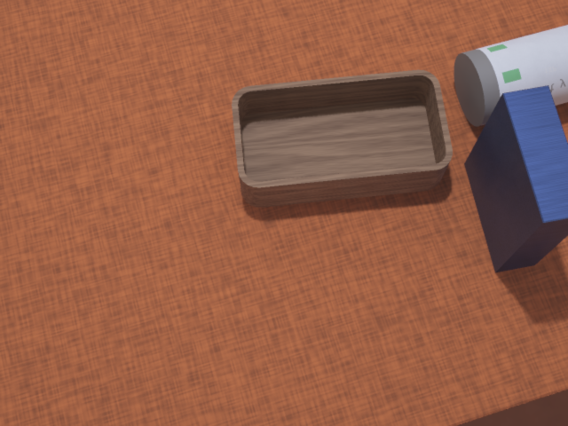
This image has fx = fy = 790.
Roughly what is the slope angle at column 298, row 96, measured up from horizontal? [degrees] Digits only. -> 90
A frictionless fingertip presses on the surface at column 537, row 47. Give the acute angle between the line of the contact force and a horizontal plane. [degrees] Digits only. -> 76
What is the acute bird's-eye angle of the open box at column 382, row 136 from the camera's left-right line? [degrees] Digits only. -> 6
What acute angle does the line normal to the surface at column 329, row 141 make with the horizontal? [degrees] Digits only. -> 90
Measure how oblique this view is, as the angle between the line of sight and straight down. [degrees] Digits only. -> 19
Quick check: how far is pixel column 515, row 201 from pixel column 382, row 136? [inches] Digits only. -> 6.5
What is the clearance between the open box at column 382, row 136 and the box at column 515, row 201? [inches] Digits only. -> 0.9
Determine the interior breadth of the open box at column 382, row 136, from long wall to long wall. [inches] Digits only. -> 3.5
